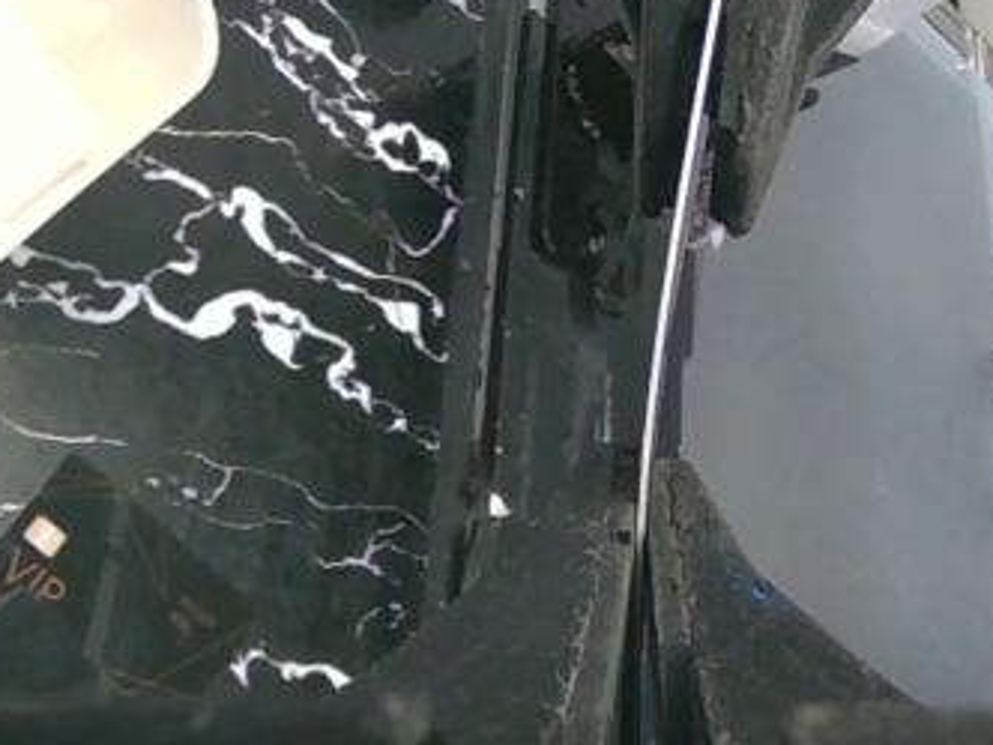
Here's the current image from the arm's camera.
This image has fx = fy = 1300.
**Pushed sideways the long way to the frame's border, which border does the black credit card at (85,555) hit, right or left?
[A] right
[B] left**
A

**Suppose the lens faces north horizontally: is the black credit card at (85,555) more to the east or west of the image centre?
[A] west
[B] east**
A

